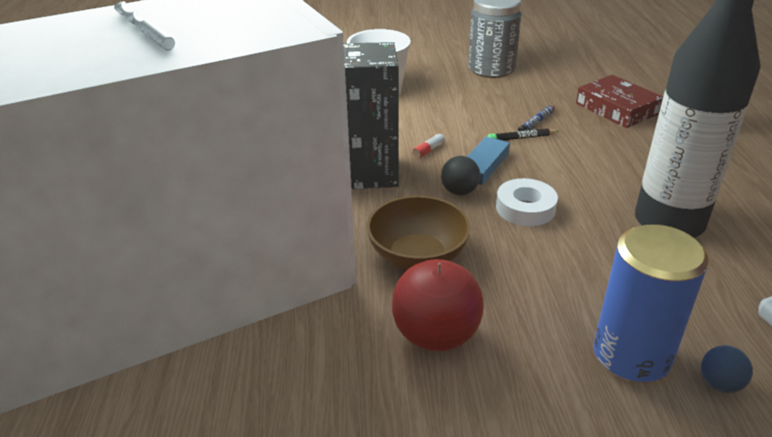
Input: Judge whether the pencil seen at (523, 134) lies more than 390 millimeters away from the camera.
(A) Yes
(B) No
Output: A
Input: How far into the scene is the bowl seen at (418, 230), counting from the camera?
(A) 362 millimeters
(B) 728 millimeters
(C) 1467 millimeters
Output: B
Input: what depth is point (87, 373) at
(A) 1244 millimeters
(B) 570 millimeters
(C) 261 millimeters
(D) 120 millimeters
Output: B
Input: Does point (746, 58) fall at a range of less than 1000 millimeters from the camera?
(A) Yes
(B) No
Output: A
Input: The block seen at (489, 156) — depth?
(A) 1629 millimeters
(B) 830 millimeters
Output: B
